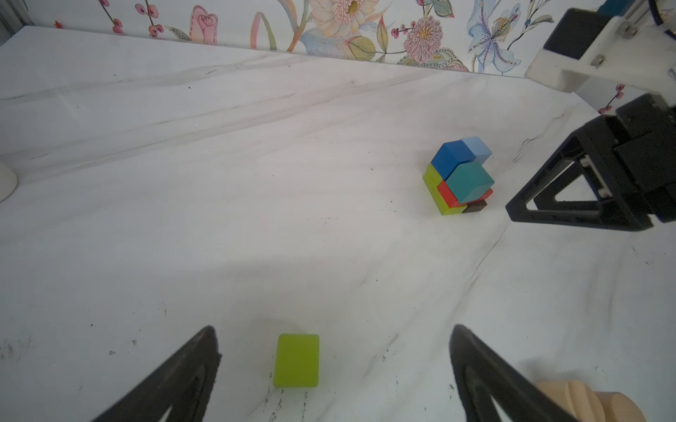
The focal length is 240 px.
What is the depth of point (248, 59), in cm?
41.9
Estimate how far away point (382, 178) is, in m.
0.32
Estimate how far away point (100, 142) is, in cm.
27.0
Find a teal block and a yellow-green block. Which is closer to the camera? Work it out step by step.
Teal block: pixel (470, 182), depth ≈ 26.0 cm
Yellow-green block: pixel (296, 361), depth ≈ 16.4 cm
Compare the depths: 16.4 < 26.0
Answer: yellow-green block
